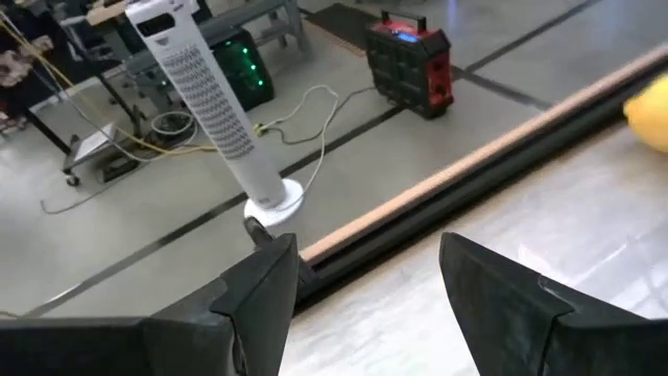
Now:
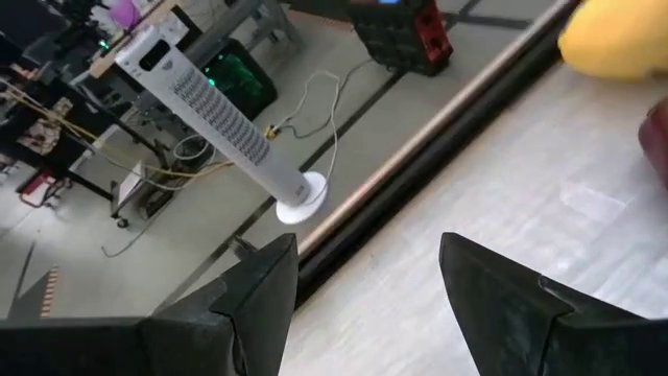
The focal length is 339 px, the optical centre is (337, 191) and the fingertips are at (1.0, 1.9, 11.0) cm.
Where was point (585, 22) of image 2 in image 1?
[663, 95]
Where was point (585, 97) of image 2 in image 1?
[639, 167]
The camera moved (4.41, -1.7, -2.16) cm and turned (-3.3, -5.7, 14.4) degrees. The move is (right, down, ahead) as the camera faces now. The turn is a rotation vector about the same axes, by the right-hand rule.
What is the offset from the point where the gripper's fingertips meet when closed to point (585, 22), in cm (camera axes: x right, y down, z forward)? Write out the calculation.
Same point in image 1: (663, 95)
Lens distortion: small
With the camera's turn undone = (663, 95) rotated by (3.3, 5.7, -14.4) degrees = (702, -32)
Parallax in x = 702 - 585 = 117 px
Pixels from centre = 702 - 337 = 365 px
Depth = (focal length * move right - pixels from centre * move ahead) / parallax = (339 * 4.41 - 365 * (-2.16)) / 117 = (1494.99 - (-788.4)) / 117 = 2283.39 / 117 = 19.5 cm
Right of the camera: about 14.4 cm
Down from the camera: about -9.9 cm
From the fingertips = (right, down, depth) - fingertips = (14.4, -9.9, 19.5) - (1.0, 1.9, 11.0) = (13.4, -11.8, 8.5) cm
If I closed now, would that point be between the fingertips? no
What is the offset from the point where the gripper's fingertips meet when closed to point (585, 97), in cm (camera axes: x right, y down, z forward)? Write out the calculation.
Same point in image 1: (639, 167)
Lens distortion: small
With the camera's turn undone = (639, 167) rotated by (3.3, 5.7, -14.4) degrees = (689, 56)
Parallax in x = 689 - 585 = 104 px
Pixels from centre = 689 - 337 = 352 px
Depth = (focal length * move right - pixels from centre * move ahead) / parallax = (339 * 4.41 - 352 * (-2.16)) / 104 = (1494.99 - (-760.32)) / 104 = 2255.31 / 104 = 21.7 cm
Right of the camera: about 16.1 cm
Down from the camera: about -6.1 cm
From the fingertips = (right, down, depth) - fingertips = (16.1, -6.1, 21.7) - (1.0, 1.9, 11.0) = (15.1, -8.0, 10.7) cm
If I closed now, would that point be between the fingertips? no
